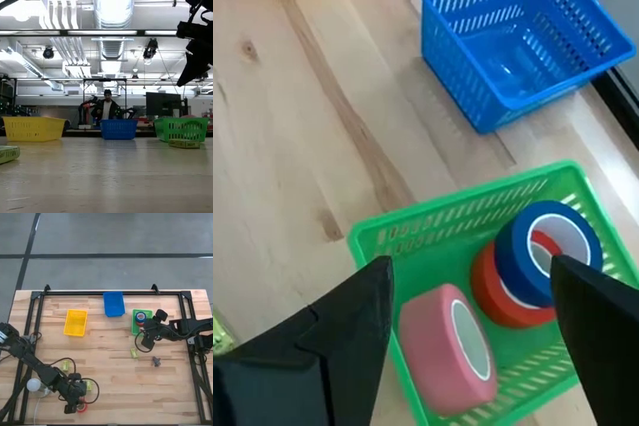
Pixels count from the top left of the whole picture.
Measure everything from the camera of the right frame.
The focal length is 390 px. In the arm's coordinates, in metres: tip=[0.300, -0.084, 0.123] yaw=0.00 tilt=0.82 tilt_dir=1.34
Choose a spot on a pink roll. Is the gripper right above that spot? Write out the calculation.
Pink roll: at (448, 343)
Where the gripper would land: (424, 320)
Offset right in the picture ≈ 0.010 m
Offset up in the picture ≈ -0.011 m
Picture right, in the arm's axes = (cos(yaw), sin(yaw)) = (cos(0.00), sin(0.00)) = (1.000, 0.000)
Picture up, in the arm's axes = (-sin(yaw), cos(yaw)) = (0.000, 1.000)
Move = offset right × picture right + offset up × picture up = 0.010 × (1.000, 0.000) + (-0.011) × (0.000, 1.000) = (0.010, -0.011) m
Goal = tip + move = (0.300, -0.084) + (0.010, -0.011) = (0.310, -0.095) m
Length of the move = √(0.010² + (-0.011)²) = 0.015 m
Lined up (within 0.02 m)? 0.015 < 0.02, so yes
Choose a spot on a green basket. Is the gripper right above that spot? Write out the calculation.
Green basket: at (424, 225)
Where the gripper would land: (424, 320)
Offset right in the picture ≈ 0.001 m
Offset up in the picture ≈ 0.054 m
Picture right, in the arm's axes = (cos(yaw), sin(yaw)) = (cos(0.00), sin(0.00)) = (1.000, 0.000)
Picture up, in the arm's axes = (-sin(yaw), cos(yaw)) = (0.000, 1.000)
Move = offset right × picture right + offset up × picture up = 0.001 × (1.000, 0.000) + 0.054 × (0.000, 1.000) = (0.001, 0.054) m
Goal = tip + move = (0.300, -0.084) + (0.001, 0.054) = (0.301, -0.030) m
Length of the move = √(0.001² + 0.054²) = 0.054 m
Lined up (within 0.02 m)? 0.054 ≥ 0.02, so no
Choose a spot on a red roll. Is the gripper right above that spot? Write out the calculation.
Red roll: at (495, 290)
Where the gripper would land: (424, 320)
Offset right in the picture ≈ 0.047 m
Offset up in the picture ≈ 0.023 m
Picture right, in the arm's axes = (cos(yaw), sin(yaw)) = (cos(0.00), sin(0.00)) = (1.000, 0.000)
Picture up, in the arm's axes = (-sin(yaw), cos(yaw)) = (0.000, 1.000)
Move = offset right × picture right + offset up × picture up = 0.047 × (1.000, 0.000) + 0.023 × (0.000, 1.000) = (0.047, 0.023) m
Goal = tip + move = (0.300, -0.084) + (0.047, 0.023) = (0.347, -0.061) m
Length of the move = √(0.047² + 0.023²) = 0.052 m
Lined up (within 0.02 m)? 0.052 ≥ 0.02, so no
